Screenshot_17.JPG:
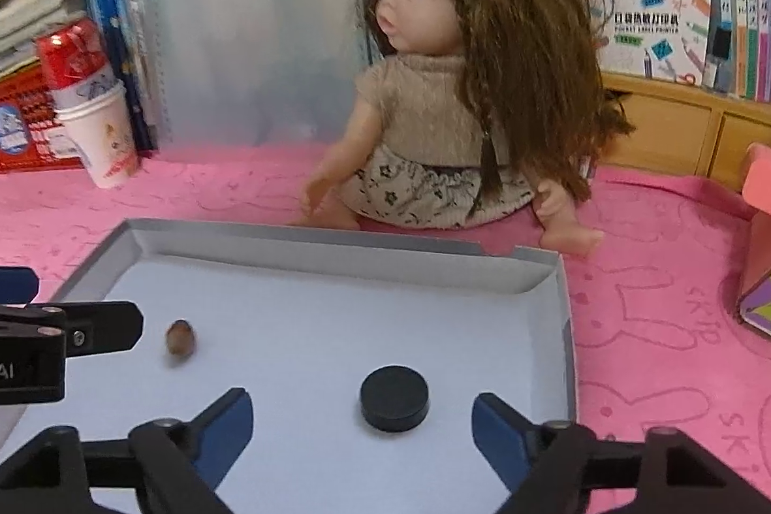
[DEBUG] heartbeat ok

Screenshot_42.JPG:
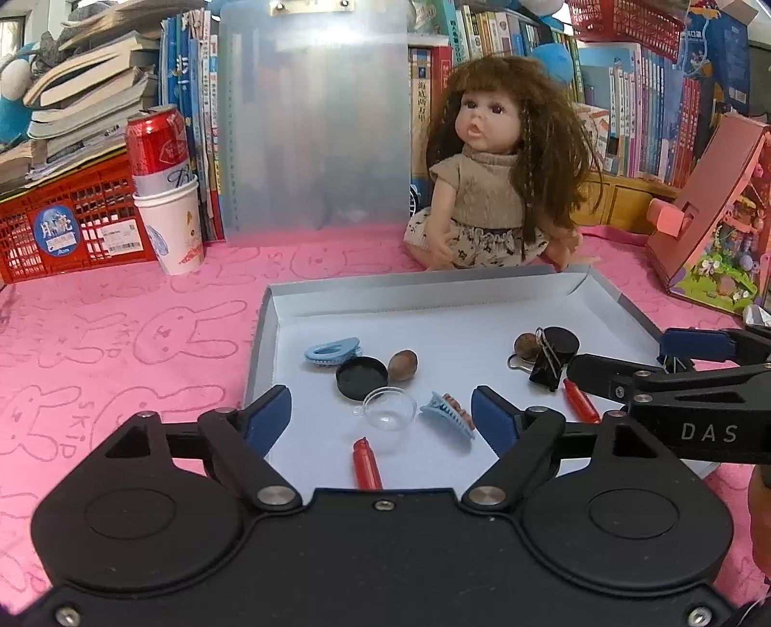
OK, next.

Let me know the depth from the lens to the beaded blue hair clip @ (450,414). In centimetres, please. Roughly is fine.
20 cm

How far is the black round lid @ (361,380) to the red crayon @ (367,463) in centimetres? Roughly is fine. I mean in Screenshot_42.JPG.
6 cm

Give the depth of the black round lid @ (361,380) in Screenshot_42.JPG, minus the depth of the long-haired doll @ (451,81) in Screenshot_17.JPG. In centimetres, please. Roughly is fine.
-7 cm

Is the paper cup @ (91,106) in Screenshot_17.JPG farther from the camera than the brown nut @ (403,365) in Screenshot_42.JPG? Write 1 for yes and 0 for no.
1

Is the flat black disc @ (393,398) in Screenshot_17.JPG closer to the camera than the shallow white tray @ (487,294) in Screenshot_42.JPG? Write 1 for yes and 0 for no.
1

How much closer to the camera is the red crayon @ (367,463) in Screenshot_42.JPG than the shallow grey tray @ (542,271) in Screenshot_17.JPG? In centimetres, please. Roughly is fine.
10 cm

